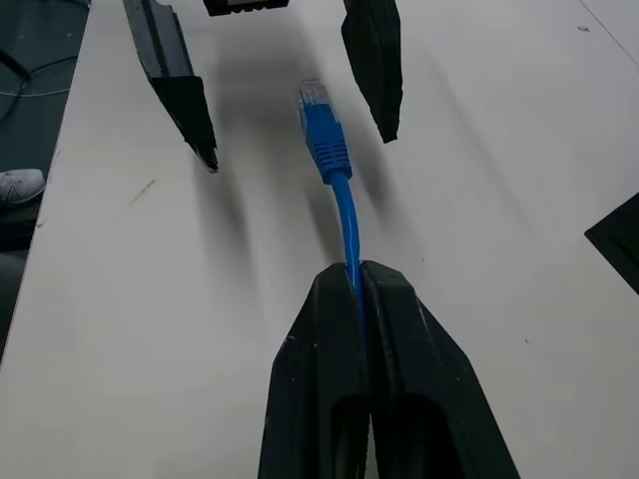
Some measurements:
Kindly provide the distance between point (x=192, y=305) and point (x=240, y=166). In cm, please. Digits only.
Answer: 7.3
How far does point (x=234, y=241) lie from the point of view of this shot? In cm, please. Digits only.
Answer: 17.3
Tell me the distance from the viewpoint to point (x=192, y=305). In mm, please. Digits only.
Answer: 156
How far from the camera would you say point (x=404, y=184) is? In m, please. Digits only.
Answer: 0.200
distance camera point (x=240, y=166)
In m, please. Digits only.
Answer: 0.193
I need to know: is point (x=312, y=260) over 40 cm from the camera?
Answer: no
